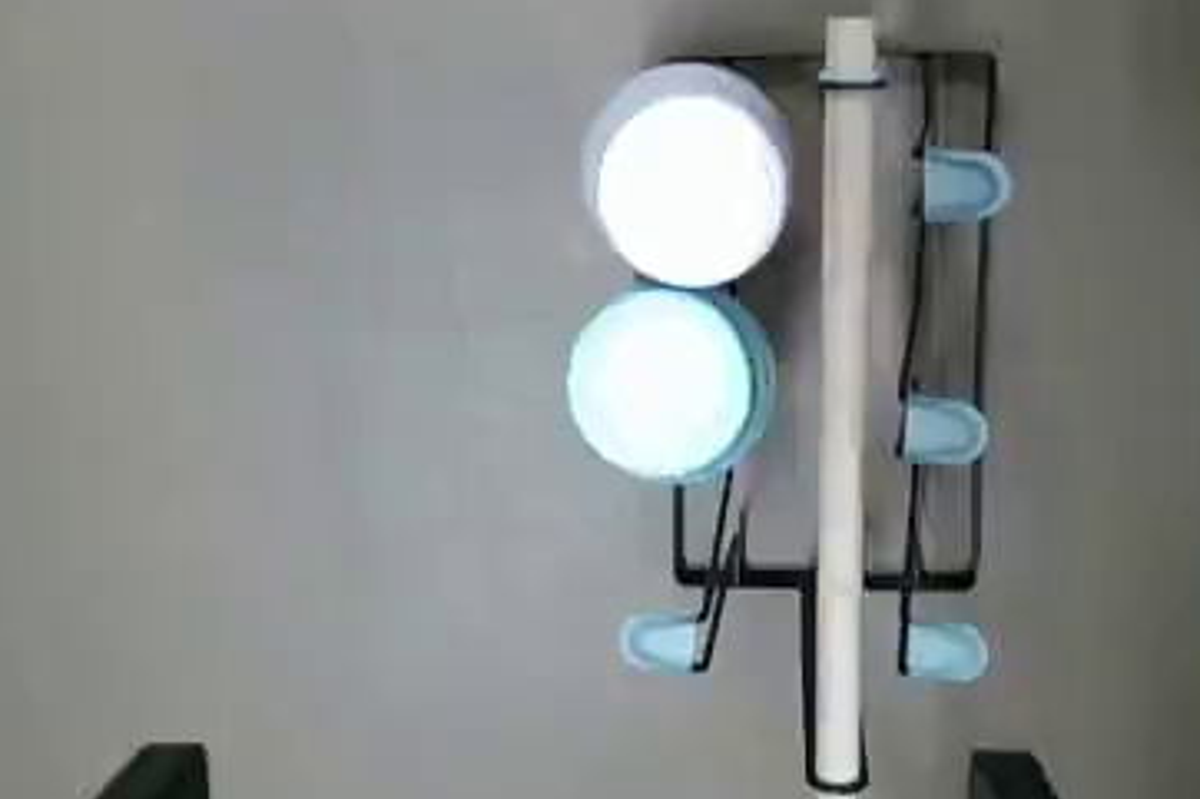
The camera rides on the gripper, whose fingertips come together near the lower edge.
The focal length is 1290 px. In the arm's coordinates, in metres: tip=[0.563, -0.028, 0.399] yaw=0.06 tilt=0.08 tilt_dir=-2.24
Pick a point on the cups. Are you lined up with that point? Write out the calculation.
Cups: pixel (667, 389)
Spot straight below the gripper: (696, 368)
Gap right in the picture ≈ -0.008 m
Gap up in the picture ≈ -0.007 m
Picture right, in the arm's axes = (cos(yaw), sin(yaw)) = (cos(0.06), sin(0.06)) = (0.998, 0.060)
Picture up, in the arm's axes = (-sin(yaw), cos(yaw)) = (-0.060, 0.998)
Move = gap right * picture right + gap up * picture up = -0.008 * (0.998, 0.060) + (-0.007) * (-0.060, 0.998) = (-0.008, -0.007) m
New position = tip + move = (0.563, -0.028) + (-0.008, -0.007) = (0.555, -0.035) m
Distance to move = sqrt((-0.008)^2 + (-0.007)^2) = 0.011 m
Lined up (within 0.02 m)? 0.011 < 0.02, so yes
